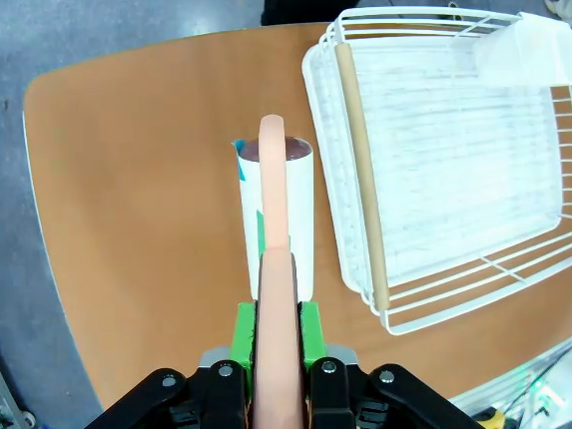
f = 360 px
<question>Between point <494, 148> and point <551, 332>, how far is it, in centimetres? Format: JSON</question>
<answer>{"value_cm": 41.0}</answer>
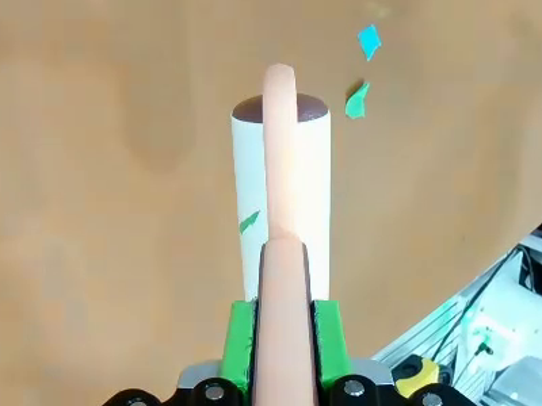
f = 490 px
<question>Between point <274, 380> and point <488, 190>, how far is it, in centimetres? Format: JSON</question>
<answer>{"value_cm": 57.6}</answer>
